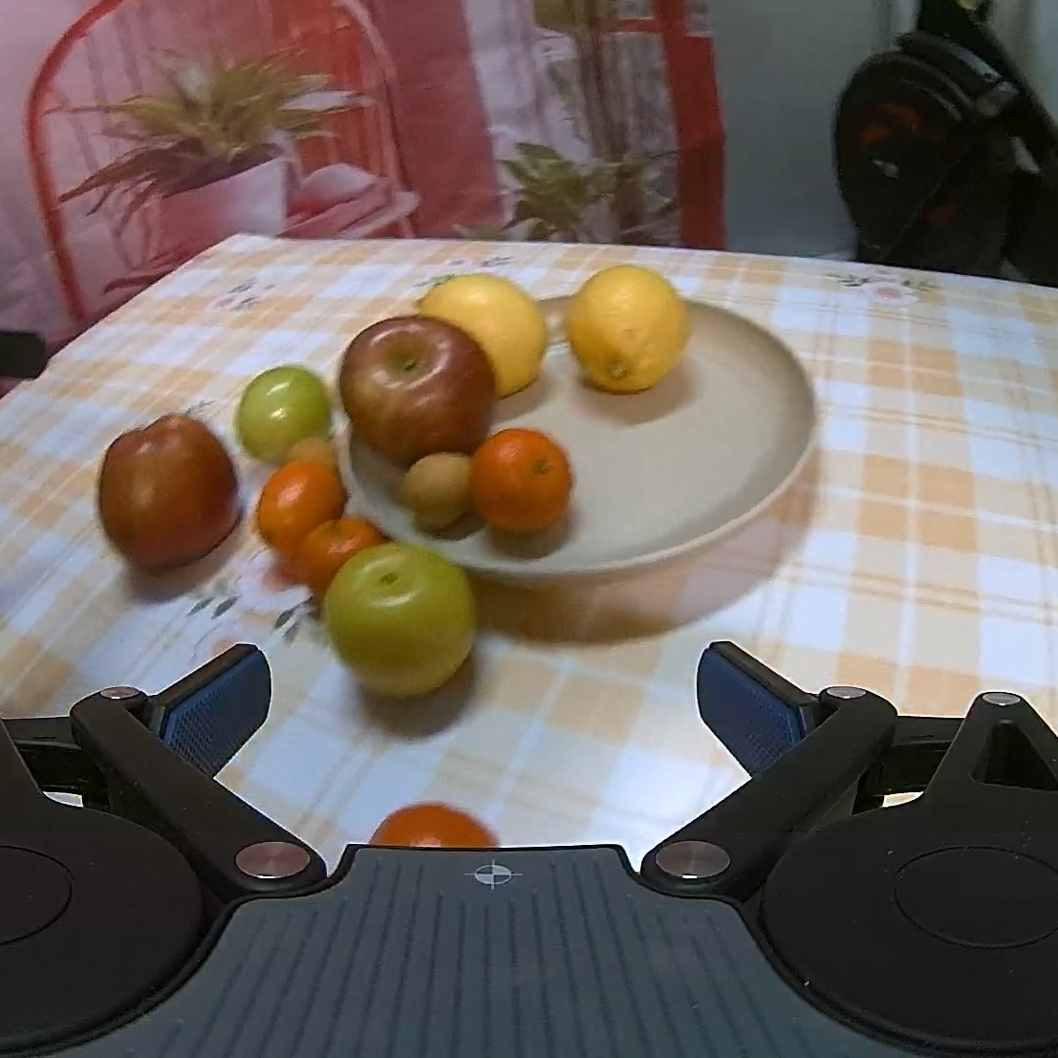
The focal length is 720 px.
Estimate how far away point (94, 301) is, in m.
0.684
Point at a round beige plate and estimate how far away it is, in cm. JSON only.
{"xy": [708, 427], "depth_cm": 29.0}
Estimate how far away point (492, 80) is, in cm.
76.6
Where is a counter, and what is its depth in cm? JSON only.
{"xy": [994, 485], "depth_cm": 23.5}
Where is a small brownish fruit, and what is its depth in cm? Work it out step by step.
Pixel: (436, 486)
Edges: (435, 455), (438, 531)
Span in pixels = sqrt((438 - 435)^2 + (531 - 455)^2) = 76 px
Real span ≈ 2.8 cm
Distance = focal length * real span / span in pixels = 720 * 2.8 / 76 = 26.5 cm
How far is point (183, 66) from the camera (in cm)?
59.5
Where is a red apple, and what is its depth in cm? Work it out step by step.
Pixel: (417, 384)
Edges: (342, 405), (493, 371)
Span in pixels = sqrt((493 - 342)^2 + (405 - 371)^2) = 155 px
Real span ≈ 6.0 cm
Distance = focal length * real span / span in pixels = 720 * 6.0 / 155 = 27.9 cm
